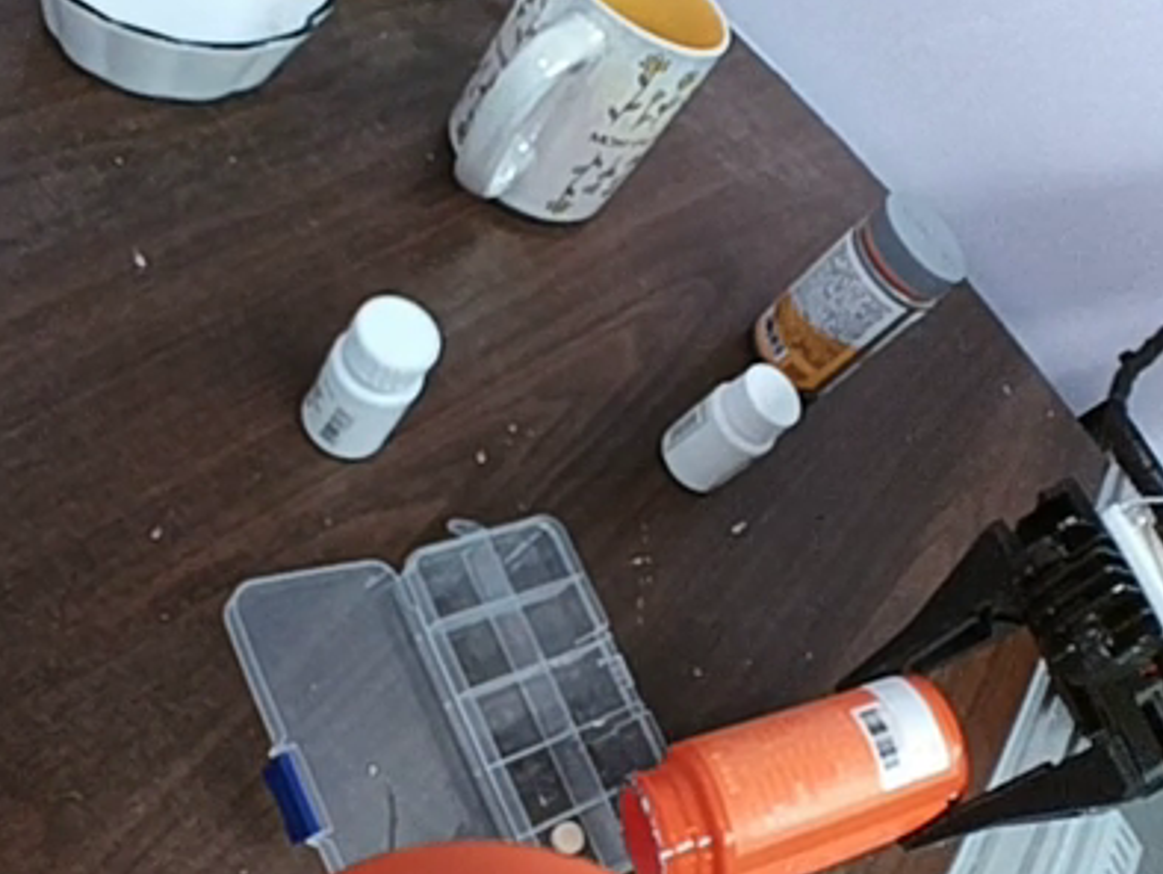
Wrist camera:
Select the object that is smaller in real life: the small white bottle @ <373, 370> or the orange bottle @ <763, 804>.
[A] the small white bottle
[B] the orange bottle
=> A
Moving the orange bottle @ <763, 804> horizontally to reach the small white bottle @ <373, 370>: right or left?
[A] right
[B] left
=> B
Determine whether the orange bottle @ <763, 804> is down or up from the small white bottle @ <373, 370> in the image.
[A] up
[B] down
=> B
